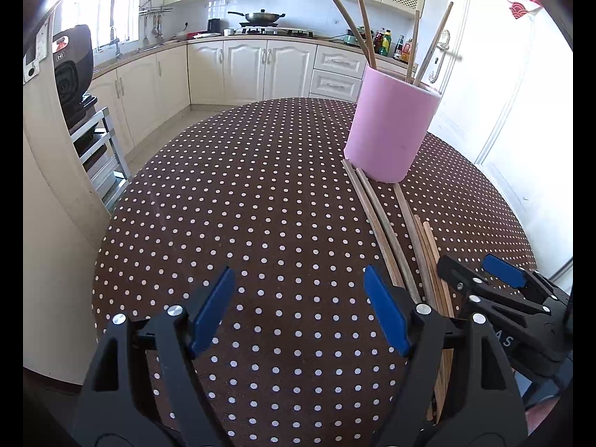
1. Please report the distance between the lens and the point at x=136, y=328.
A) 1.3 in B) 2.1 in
B
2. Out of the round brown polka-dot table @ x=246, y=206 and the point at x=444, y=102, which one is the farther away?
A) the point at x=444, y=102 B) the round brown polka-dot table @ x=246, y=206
A
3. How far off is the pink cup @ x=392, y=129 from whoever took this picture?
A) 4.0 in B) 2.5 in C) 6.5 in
C
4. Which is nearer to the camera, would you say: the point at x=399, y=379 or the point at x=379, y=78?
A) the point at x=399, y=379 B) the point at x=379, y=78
A
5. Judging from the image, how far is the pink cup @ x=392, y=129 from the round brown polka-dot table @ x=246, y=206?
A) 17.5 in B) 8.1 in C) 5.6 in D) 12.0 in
C
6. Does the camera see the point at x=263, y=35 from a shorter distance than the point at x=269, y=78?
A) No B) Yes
B
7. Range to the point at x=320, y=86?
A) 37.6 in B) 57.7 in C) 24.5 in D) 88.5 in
B
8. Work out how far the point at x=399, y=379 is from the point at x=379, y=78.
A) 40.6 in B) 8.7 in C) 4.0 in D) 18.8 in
B
